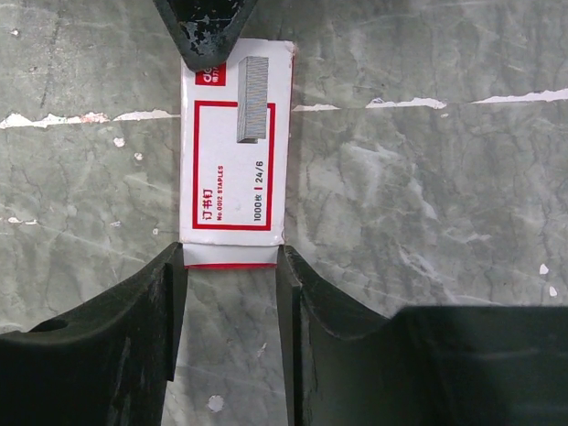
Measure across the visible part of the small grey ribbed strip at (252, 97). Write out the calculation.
Actual size ≈ 2.7 cm
Opposite edges: (251, 142), (254, 57)
Size in pixels = √((254 - 251)² + (142 - 57)²) = 85 px
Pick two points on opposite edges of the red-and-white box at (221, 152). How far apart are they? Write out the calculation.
Actual size ≈ 3.5 cm
Opposite edges: (181, 152), (286, 154)
Size in pixels = √((286 - 181)² + (154 - 152)²) = 105 px
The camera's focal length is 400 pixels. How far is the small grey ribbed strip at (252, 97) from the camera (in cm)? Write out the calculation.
Depth = focal length · actual size / size in pixels = 400 · 2.7 / 85 = 12.7 cm
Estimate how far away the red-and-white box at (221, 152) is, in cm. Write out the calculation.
Depth = focal length · actual size / size in pixels = 400 · 3.5 / 105 = 13.3 cm
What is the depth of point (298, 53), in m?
0.146
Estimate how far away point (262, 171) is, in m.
0.135
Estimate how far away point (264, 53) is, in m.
0.129
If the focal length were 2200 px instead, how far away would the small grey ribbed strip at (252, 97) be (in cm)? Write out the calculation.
Depth = focal length · actual size / size in pixels = 2200 · 2.7 / 85 = 69.9 cm
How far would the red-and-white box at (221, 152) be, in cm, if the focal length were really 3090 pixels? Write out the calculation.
Depth = focal length · actual size / size in pixels = 3090 · 3.5 / 105 = 103.0 cm
